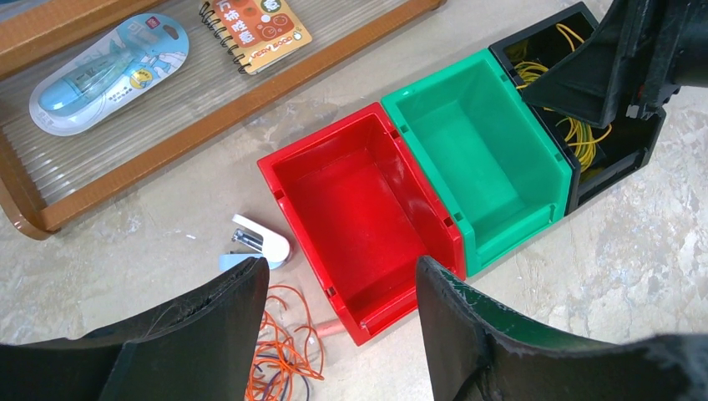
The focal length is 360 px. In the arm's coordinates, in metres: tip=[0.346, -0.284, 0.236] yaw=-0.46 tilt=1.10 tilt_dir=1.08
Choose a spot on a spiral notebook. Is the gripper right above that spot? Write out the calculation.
Spiral notebook: at (259, 29)
Where the gripper would land: (335, 282)
Offset right in the picture ≈ -0.087 m
Offset up in the picture ≈ 0.261 m
Picture right, in the arm's axes = (cos(yaw), sin(yaw)) = (cos(-0.46), sin(-0.46)) = (0.896, -0.444)
Picture up, in the arm's axes = (-sin(yaw), cos(yaw)) = (0.444, 0.896)
Move = offset right × picture right + offset up × picture up = -0.087 × (0.896, -0.444) + 0.261 × (0.444, 0.896) = (0.038, 0.272) m
New position = tip + move = (0.346, -0.284) + (0.038, 0.272) = (0.384, -0.012) m
Length of the move = √(0.038² + 0.272²) = 0.275 m
Lined up (within 0.02 m)? 0.275 ≥ 0.02, so no
